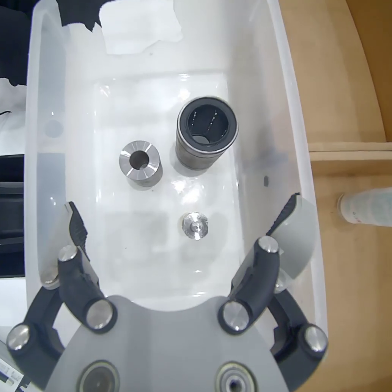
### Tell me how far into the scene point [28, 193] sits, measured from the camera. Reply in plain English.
From the viewpoint of this photo, point [28, 193] is 105mm away.

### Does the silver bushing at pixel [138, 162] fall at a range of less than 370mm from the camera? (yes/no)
Yes

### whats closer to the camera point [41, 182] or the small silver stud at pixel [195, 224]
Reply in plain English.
Comparing point [41, 182] with the small silver stud at pixel [195, 224], the nearer to the camera is point [41, 182].

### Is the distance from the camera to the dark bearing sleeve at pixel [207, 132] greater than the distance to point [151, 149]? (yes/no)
Yes

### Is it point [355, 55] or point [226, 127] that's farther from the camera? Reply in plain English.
Comparing point [355, 55] with point [226, 127], the object at greater depth is point [355, 55].

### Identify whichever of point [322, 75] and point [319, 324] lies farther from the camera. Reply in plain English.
As for point [322, 75] and point [319, 324], the farther away is point [322, 75].

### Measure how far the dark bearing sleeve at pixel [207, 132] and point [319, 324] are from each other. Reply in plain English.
A straight line from the dark bearing sleeve at pixel [207, 132] to point [319, 324] would be 180mm long.

